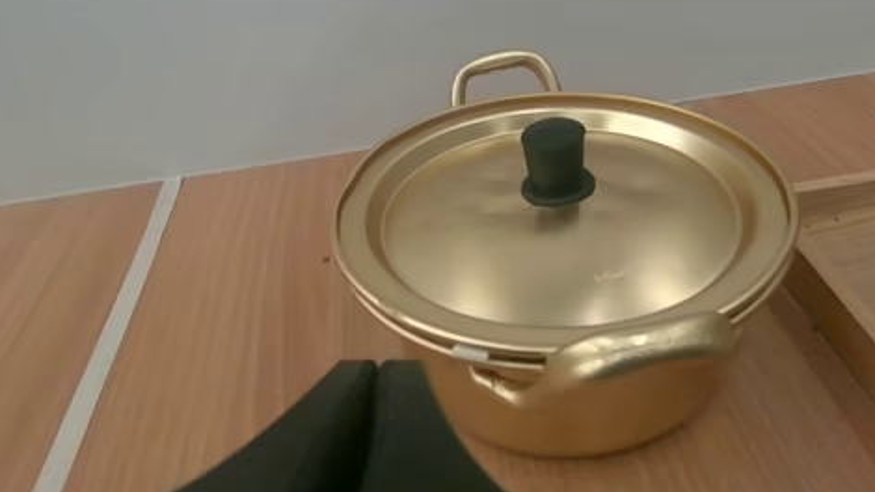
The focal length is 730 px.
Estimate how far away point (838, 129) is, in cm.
43.7
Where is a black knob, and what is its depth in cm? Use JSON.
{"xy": [557, 163], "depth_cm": 25.7}
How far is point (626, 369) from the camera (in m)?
0.18
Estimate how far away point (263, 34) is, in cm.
43.6
